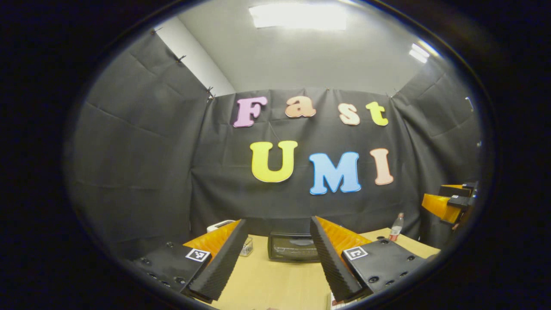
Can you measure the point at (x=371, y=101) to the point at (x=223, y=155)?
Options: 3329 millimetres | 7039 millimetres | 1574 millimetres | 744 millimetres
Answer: 1574 millimetres
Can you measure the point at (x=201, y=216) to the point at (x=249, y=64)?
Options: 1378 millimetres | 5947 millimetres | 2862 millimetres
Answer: 2862 millimetres
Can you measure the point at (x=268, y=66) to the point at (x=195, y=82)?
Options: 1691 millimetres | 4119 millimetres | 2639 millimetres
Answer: 1691 millimetres
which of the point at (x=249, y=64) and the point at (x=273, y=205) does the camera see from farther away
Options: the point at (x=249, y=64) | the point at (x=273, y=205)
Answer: the point at (x=249, y=64)
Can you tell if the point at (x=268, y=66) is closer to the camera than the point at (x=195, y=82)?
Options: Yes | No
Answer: No
